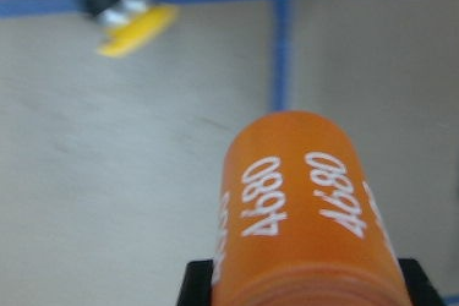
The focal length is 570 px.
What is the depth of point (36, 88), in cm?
29.5
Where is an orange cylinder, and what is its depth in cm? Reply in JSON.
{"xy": [311, 305], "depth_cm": 11.5}
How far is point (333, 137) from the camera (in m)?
0.169
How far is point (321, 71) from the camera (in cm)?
31.8
